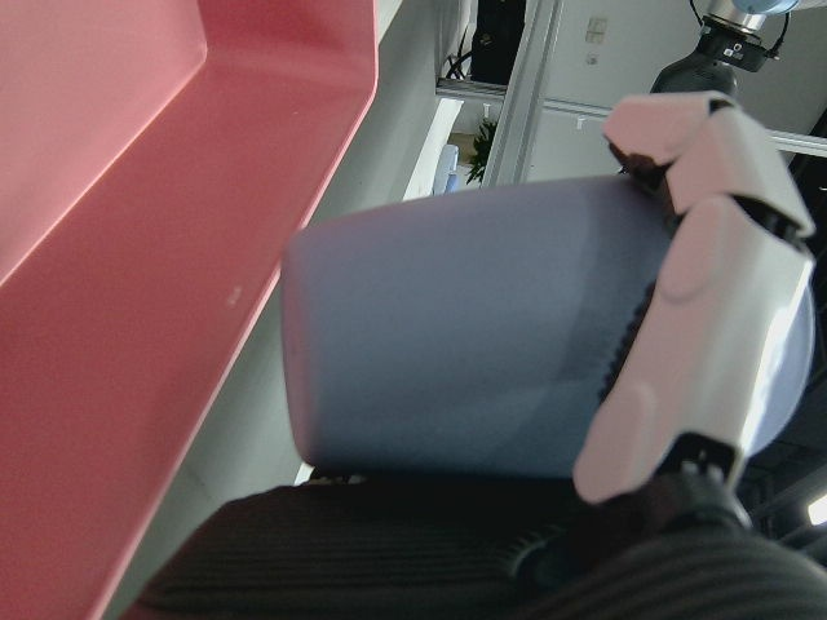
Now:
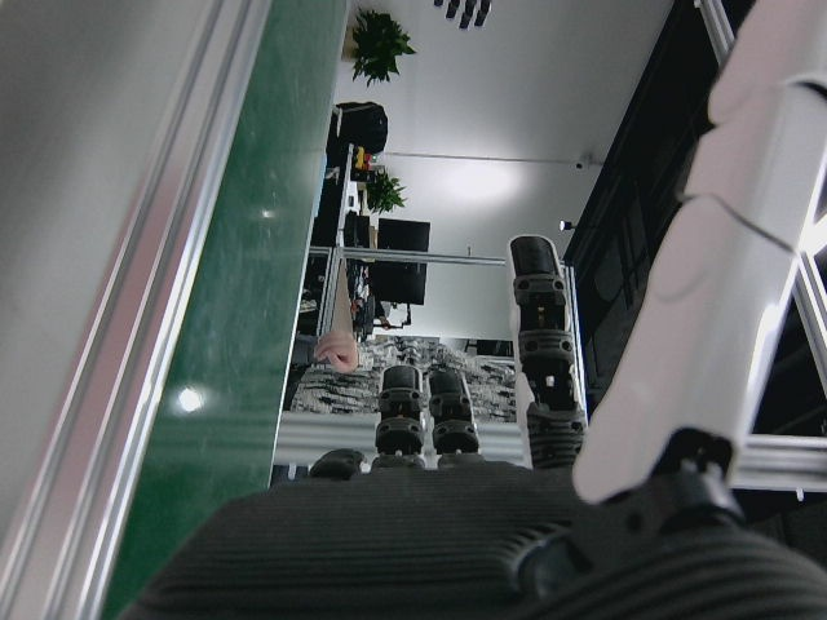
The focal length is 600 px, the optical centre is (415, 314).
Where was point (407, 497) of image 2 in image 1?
on the gripper
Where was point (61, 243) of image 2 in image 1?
[262, 445]
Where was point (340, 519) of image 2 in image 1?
on the gripper
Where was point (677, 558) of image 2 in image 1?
on the gripper
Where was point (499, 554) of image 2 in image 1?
on the gripper
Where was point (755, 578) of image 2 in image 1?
on the gripper
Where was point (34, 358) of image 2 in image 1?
hidden
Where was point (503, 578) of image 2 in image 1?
on the gripper
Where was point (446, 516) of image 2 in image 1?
on the gripper
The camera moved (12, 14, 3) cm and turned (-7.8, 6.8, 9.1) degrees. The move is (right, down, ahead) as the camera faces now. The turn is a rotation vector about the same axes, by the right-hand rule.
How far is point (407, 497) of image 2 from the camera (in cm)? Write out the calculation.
In image 1: it moves with the camera, so can't triangulate
Depth by eye ≈ 10.5 cm
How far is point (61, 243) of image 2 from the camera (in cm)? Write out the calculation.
In image 1: (262, 445)
Lens distortion: small
With the camera's turn undone = (262, 445) rotated by (7.8, -6.8, -9.1) degrees = (205, 393)
Shift in y = 393 - 243 = 150 px
Pixels from centre = 393 - 314 = 79 px
Depth = (focal length · move down - pixels from centre · move ahead) / shift = (600 · 14 - 79 · 3) / 150 = (8400 - 237) / 150 = 8163 / 150 = 54.4 cm
